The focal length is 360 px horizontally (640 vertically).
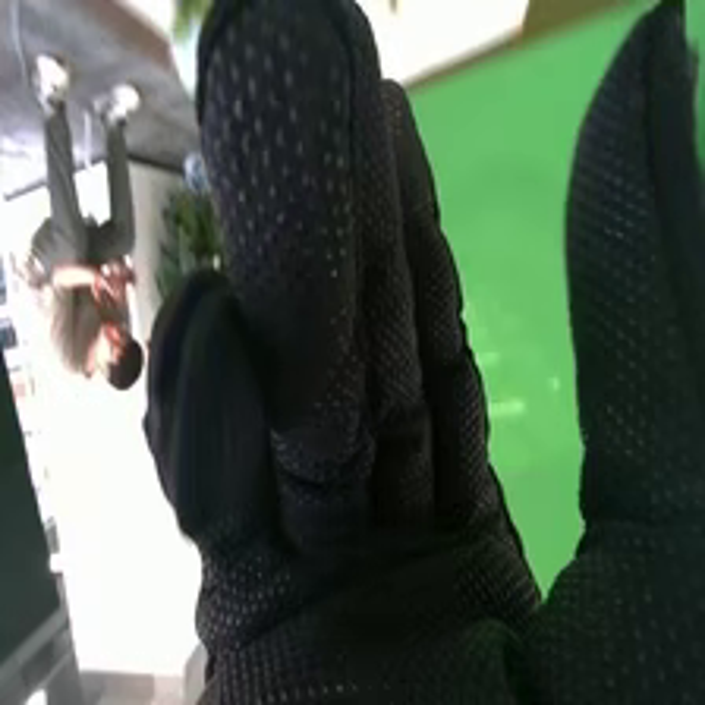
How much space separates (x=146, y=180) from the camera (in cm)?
287.0

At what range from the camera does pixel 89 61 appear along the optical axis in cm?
184.9

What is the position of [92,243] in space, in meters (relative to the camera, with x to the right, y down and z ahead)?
(-1.498, -0.340, 2.006)

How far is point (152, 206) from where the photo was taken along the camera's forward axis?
2.917 m

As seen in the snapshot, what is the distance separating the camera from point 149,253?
2.897 metres

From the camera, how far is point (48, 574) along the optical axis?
775 millimetres

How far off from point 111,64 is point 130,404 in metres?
1.521

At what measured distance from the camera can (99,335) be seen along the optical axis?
200.1cm

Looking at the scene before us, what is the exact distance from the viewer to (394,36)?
35.2 cm

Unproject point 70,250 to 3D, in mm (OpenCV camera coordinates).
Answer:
(-1499, -295, 1851)

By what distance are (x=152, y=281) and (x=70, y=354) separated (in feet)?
3.271

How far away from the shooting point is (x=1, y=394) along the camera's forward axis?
724 millimetres

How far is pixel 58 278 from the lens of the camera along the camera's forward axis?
1.897 metres

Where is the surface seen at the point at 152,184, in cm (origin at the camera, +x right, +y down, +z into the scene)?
(-167.8, -77.0, 291.7)

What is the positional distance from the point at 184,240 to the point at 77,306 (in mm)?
1087
